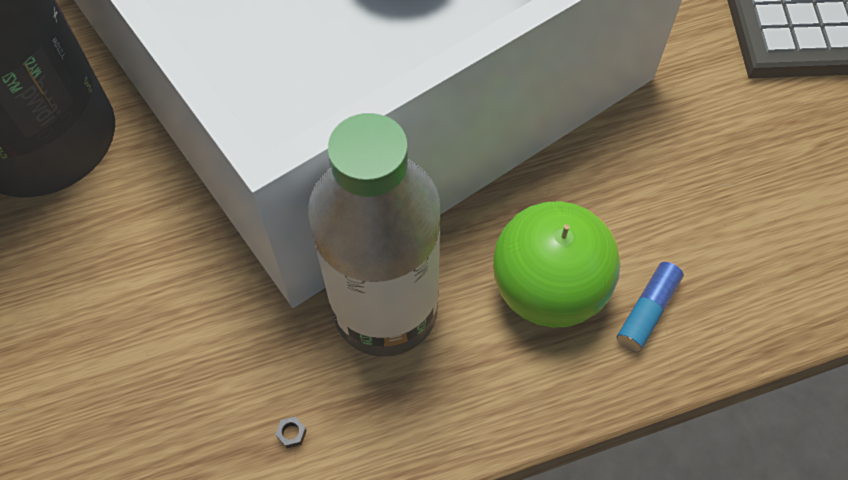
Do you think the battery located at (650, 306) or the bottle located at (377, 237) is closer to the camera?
Checking the battery located at (650, 306) against the bottle located at (377, 237), the one with less depth is the bottle.
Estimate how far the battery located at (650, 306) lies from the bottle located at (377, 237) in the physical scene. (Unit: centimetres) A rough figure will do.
Between the bottle located at (377, 237) and the battery located at (650, 306), the distance is 17 centimeters.
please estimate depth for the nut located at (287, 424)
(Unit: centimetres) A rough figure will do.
The nut located at (287, 424) appears at a camera distance of 43 centimeters.
